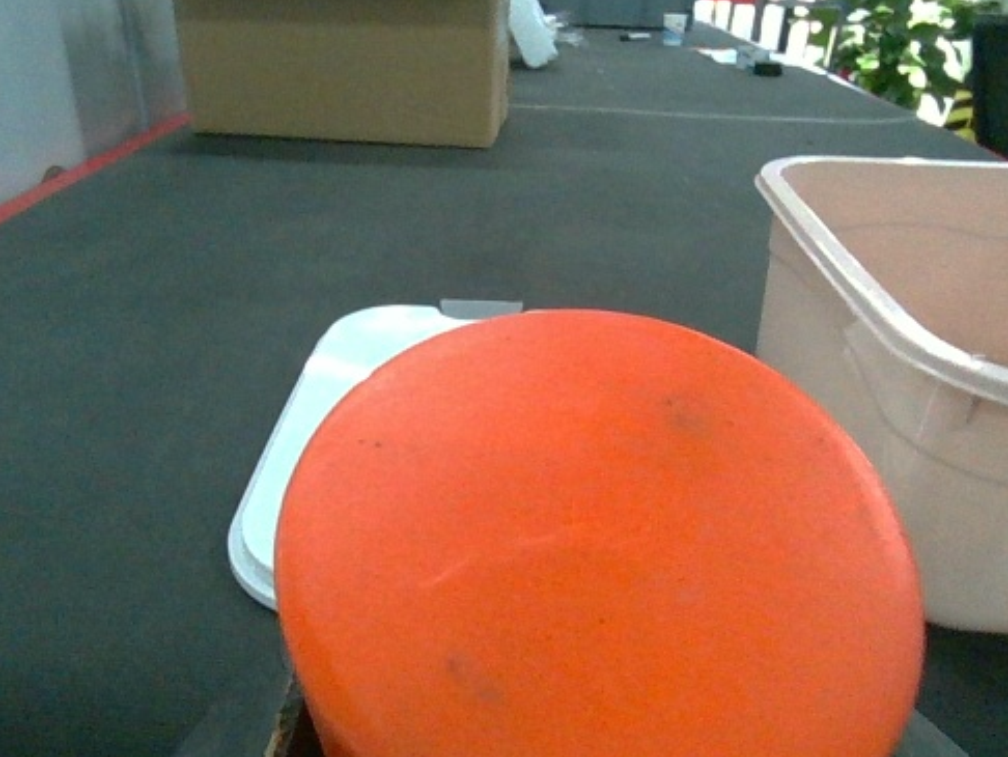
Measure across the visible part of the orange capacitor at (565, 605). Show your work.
Actual size ≈ 4.9 cm
Opposite edges: (276, 605), (921, 605)
Size in the image = 921 - 276 = 645 px
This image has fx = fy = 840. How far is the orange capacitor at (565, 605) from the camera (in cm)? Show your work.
Depth = focal length * actual size / size in the image = 840 * 4.9 / 645 = 6.4 cm
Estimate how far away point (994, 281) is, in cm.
57.0
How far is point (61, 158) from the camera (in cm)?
108.9
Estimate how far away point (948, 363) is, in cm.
30.5
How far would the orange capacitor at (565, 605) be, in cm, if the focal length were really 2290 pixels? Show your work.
Depth = focal length * actual size / size in the image = 2290 * 4.9 / 645 = 17.4 cm
